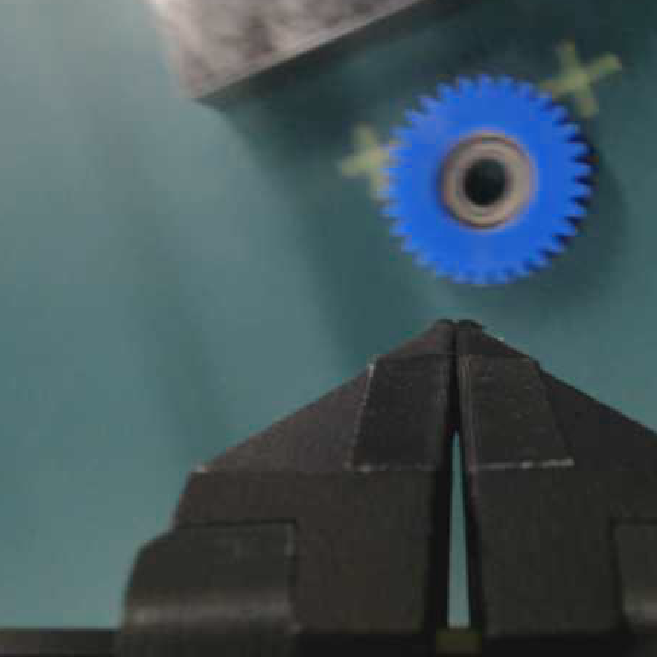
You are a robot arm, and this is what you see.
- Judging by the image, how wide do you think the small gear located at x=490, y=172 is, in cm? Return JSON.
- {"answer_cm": 6.1}
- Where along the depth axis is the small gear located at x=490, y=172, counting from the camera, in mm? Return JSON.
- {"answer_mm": 295}
